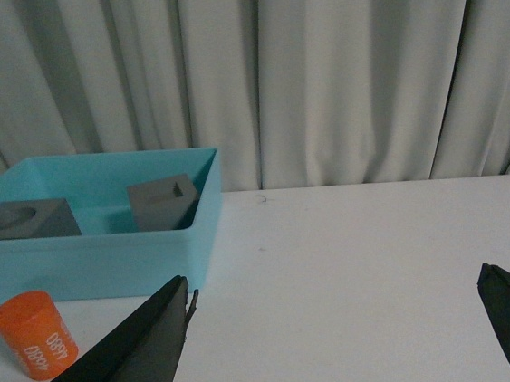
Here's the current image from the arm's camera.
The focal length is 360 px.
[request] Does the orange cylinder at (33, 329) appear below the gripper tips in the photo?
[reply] Yes
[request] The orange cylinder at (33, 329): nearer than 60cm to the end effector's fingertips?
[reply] Yes
